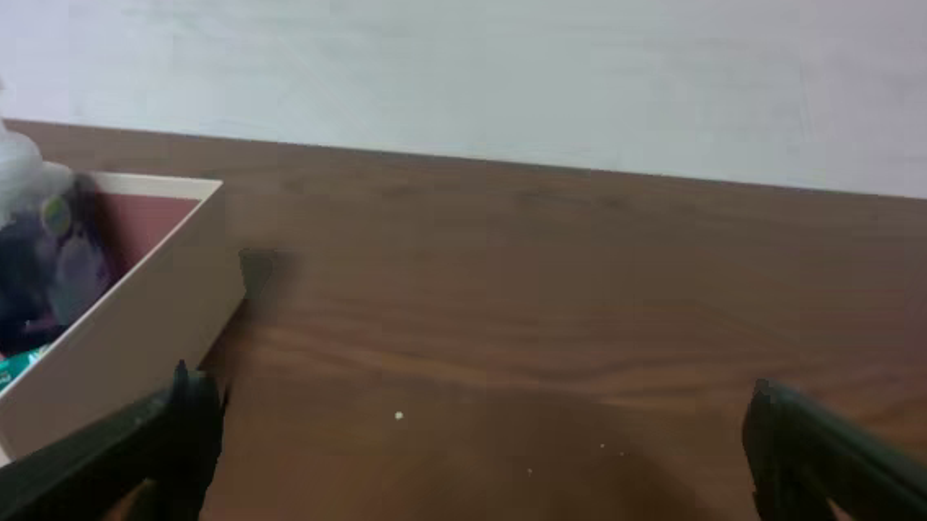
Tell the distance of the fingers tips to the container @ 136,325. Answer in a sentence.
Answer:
The container @ 136,325 sits 23.7 cm from the gripper's fingertips.
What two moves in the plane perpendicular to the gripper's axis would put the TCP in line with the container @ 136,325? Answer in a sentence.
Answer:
In the gripper frame, pointing the fingers straight at the container @ 136,325 calls for a shift of 17.1 cm to the left and 8.2 cm down.
